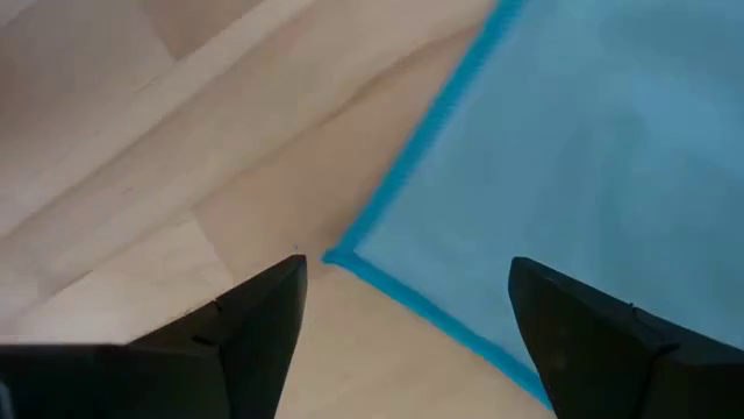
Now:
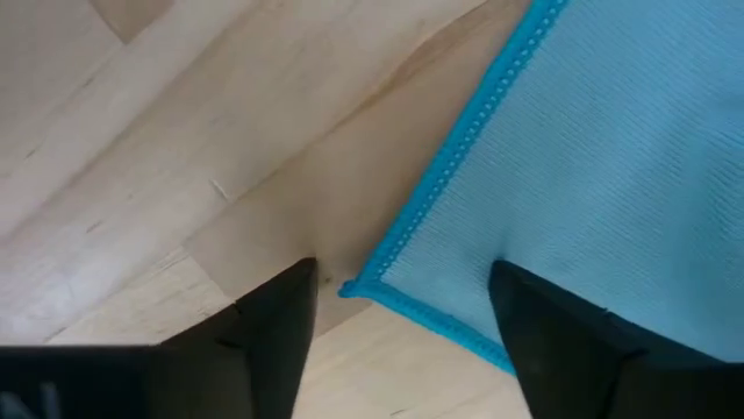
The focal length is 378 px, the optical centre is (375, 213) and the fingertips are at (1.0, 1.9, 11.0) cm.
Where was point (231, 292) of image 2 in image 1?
[223, 253]
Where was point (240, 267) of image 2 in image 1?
[235, 232]
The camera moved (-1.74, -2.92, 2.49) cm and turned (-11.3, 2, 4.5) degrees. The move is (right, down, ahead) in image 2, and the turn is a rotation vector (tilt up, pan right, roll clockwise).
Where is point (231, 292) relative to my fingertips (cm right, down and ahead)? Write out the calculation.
In image 1: (223, 253)
Lens distortion: small
Without the rotation = (223, 253) rotated by (11.3, -2, -4.5) degrees = (209, 191)
Parallax in y = 191 - 292 = -101 px
Pixels from centre = 191 - 213 = -22 px
Depth = (focal length * move down - pixels from centre * move ahead) / parallax = (378 * (-2.92) - (-22) * 2.49) / (-101) = (-1103.76 - (-54.78)) / (-101) = -1048.98 / (-101) = 10.4 cm
Right of the camera = (x - centre x) * depth / focal length = (231 - 375) * 10.4 / 378 = -4.0 cm
Down from the camera = (y - centre y) * depth / focal length = (292 - 213) * 10.4 / 378 = 2.2 cm
Offset = (right, down, depth) - fingertips = (-4.0, 2.2, 10.4) - (1.0, 1.9, 11.0) = (-5.0, 0.3, -0.6) cm
Would closing now pinch that exact spot? maybe
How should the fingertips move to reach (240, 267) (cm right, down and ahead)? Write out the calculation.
In image 1: (235, 232)
Lens distortion: small
Without the rotation = (235, 232) rotated by (11.3, -2, -4.5) degrees = (218, 169)
Parallax in y = 169 - 267 = -98 px
Pixels from centre = 169 - 213 = -44 px
Depth = (focal length * move down - pixels from centre * move ahead) / parallax = (378 * (-2.92) - (-44) * 2.49) / (-98) = (-1103.76 - (-109.56)) / (-98) = -994.2 / (-98) = 10.1 cm
Right of the camera = (x - centre x) * depth / focal length = (240 - 375) * 10.1 / 378 = -3.6 cm
Down from the camera = (y - centre y) * depth / focal length = (267 - 213) * 10.1 / 378 = 1.4 cm
Offset = (right, down, depth) - fingertips = (-3.6, 1.4, 10.1) - (1.0, 1.9, 11.0) = (-4.6, -0.5, -0.9) cm
Would closing now pinch that exact spot? maybe
